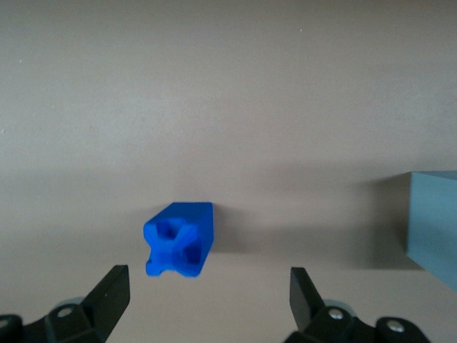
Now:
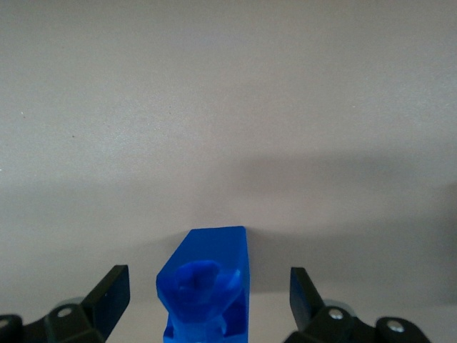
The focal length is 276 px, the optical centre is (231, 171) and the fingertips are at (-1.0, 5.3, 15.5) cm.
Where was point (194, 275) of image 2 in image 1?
[169, 228]
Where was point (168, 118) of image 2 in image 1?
[162, 119]
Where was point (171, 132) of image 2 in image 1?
[162, 129]
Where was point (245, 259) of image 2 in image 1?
[211, 225]
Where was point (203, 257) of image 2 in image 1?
[177, 216]
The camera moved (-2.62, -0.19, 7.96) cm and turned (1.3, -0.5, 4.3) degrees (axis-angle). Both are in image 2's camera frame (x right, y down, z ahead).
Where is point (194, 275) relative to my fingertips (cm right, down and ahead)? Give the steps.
In image 1: (169, 228)
Lens distortion: small
Corrected for the turn = (169, 228) rotated by (-1.3, 0.5, -4.3) degrees = (176, 239)
Disparity in y = 239 - 275 = -36 px
Pixels from centre = 239 - 171 = 68 px
Depth = (focal length · move down - pixels from centre · move ahead) / disparity = (276 · (-0.19) - 68 · 7.96) / (-36) = (-52.44 - 541.28) / (-36) = -593.72 / (-36) = 16.5 cm
Right of the camera = (x - centre x) · depth / focal length = (194 - 231) · 16.5 / 276 = -2.2 cm
Down from the camera = (y - centre y) · depth / focal length = (275 - 171) · 16.5 / 276 = 6.2 cm
Offset = (right, down, depth) - fingertips = (-2.2, 6.2, 16.5) - (-1.0, 5.3, 15.5) = (-1.2, 0.9, 1.0) cm
If I closed now, would that point be between the fingertips? maybe
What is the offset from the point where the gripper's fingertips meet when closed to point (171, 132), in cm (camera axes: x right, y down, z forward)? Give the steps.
In image 1: (162, 129)
Lens distortion: small
Corrected for the turn = (162, 129) rotated by (-1.3, 0.5, -4.3) degrees = (162, 141)
Disparity in x = 162 - 171 = -9 px, too small to triangulate
Depth by eye ≈ 21.8 cm
Right of the camera = (x - centre x) · depth / focal length = (171 - 231) · 21.8 / 276 = -4.7 cm
Down from the camera = (y - centre y) · depth / focal length = (132 - 171) · 21.8 / 276 = -3.1 cm
Offset = (right, down, depth) - fingertips = (-4.7, -3.1, 21.8) - (-1.0, 5.3, 15.5) = (-3.7, -8.4, 6.3) cm
If I closed now, would that point be between the fingertips? no
